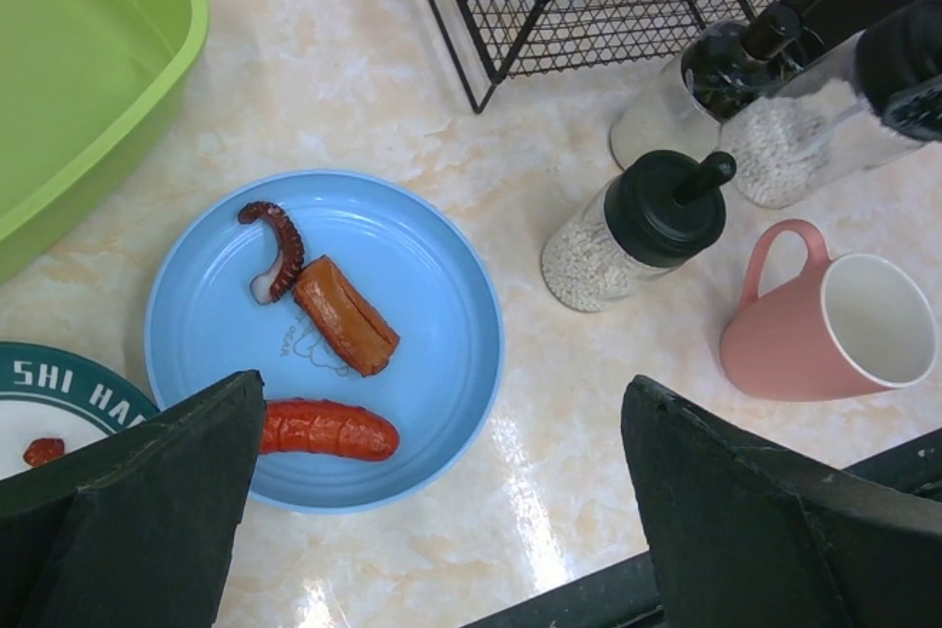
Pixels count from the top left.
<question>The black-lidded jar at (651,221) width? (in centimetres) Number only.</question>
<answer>5.9</answer>
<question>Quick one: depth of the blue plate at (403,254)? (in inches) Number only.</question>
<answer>15.4</answer>
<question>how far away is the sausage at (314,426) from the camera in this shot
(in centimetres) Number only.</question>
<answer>32.5</answer>
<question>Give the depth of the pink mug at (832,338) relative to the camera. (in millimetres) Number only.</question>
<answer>338</answer>
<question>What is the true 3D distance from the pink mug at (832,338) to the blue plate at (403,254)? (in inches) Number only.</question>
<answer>9.9</answer>
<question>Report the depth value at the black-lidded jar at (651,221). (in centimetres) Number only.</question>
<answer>32.0</answer>
